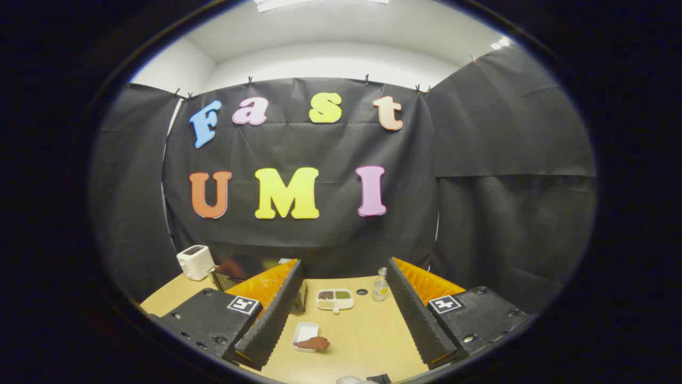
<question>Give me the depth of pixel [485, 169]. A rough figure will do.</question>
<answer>57 centimeters</answer>
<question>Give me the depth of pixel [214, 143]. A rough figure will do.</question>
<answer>75 centimeters</answer>
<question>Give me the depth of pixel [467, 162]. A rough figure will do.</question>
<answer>67 centimeters</answer>
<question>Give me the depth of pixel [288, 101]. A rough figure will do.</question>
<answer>81 centimeters</answer>
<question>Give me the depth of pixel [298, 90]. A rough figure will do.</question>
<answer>81 centimeters</answer>
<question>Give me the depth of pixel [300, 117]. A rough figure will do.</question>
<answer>84 centimeters</answer>
